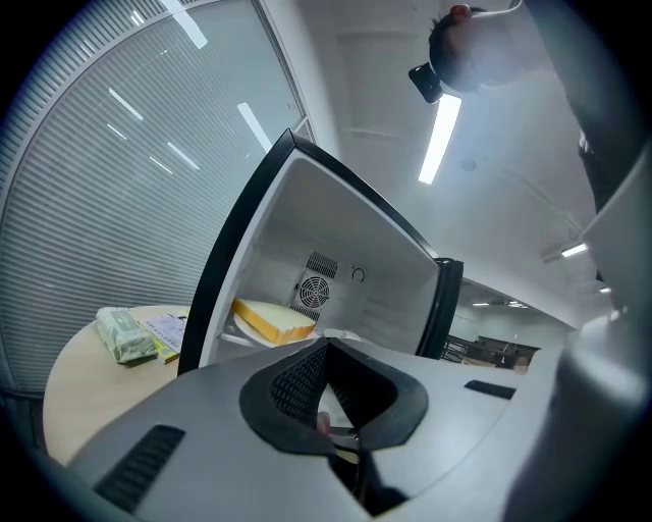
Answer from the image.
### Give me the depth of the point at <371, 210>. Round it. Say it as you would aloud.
twenty-two centimetres

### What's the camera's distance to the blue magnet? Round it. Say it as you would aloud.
no blue magnet visible

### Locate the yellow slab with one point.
<270, 319>

